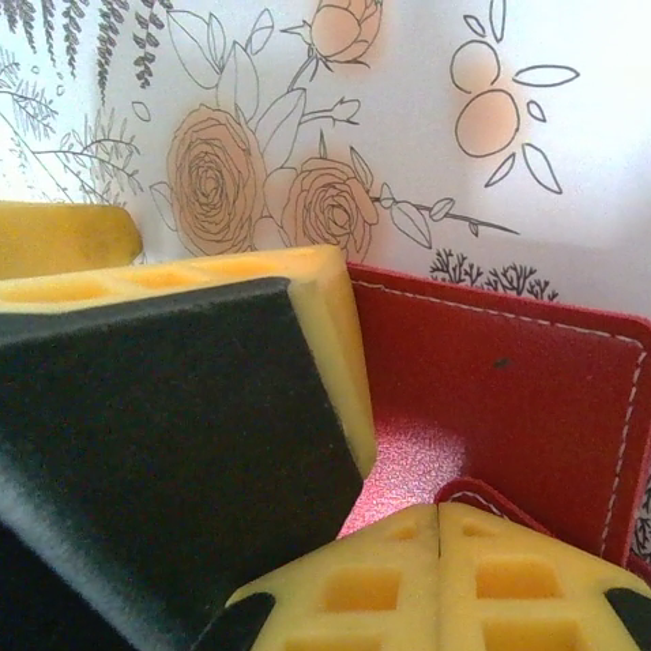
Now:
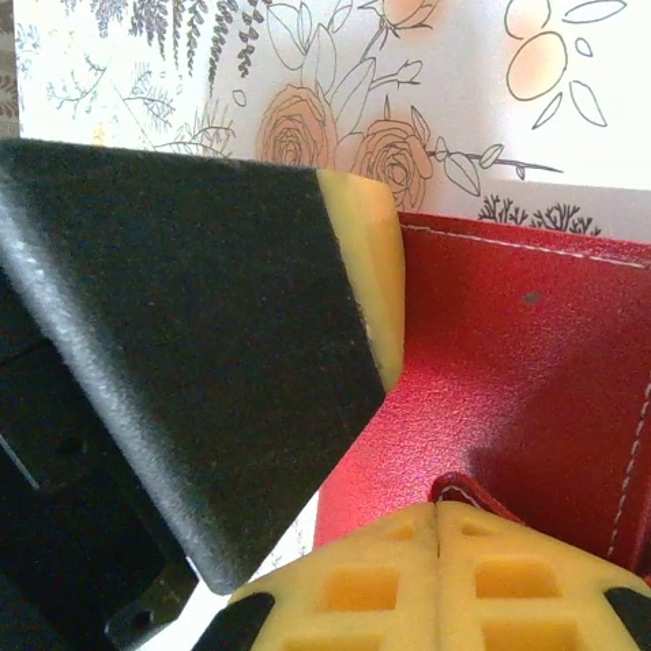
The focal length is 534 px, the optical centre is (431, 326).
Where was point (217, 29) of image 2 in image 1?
[103, 27]
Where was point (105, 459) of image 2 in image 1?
[87, 633]
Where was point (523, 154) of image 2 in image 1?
[476, 211]
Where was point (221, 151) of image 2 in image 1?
[123, 168]
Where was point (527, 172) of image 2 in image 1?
[481, 229]
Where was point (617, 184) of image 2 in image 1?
[573, 251]
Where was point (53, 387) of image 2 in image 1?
[23, 583]
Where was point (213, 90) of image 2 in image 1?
[105, 97]
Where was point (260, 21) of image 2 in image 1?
[160, 26]
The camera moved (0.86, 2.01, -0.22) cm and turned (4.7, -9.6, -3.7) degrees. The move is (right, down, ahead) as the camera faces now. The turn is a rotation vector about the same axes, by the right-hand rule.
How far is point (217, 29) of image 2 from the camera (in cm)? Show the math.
Match in image 1: (103, 27)
Lens distortion: small
With the camera's turn undone = (103, 27) rotated by (-4.7, 9.6, 3.7) degrees = (241, 87)
Parallax in y = 87 - 29 = 58 px
Pixels from centre = 87 - 326 = -239 px
Depth = (focal length * move down - pixels from centre * move ahead) / parallax = (534 * 2.01 - (-239) * (-0.22)) / 58 = (1073.34 - 52.58) / 58 = 1020.76 / 58 = 17.6 cm
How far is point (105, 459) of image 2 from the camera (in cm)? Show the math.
Match in image 1: (87, 633)
Lens distortion: small
With the camera's turn undone = (87, 633) rotated by (-4.7, 9.6, 3.7) degrees = (171, 643)
Parallax in y = 643 - 459 = 184 px
Pixels from centre = 643 - 326 = 317 px
Depth = (focal length * move down - pixels from centre * move ahead) / parallax = (534 * 2.01 - 317 * (-0.22)) / 184 = (1073.34 - (-69.74)) / 184 = 1143.08 / 184 = 6.2 cm
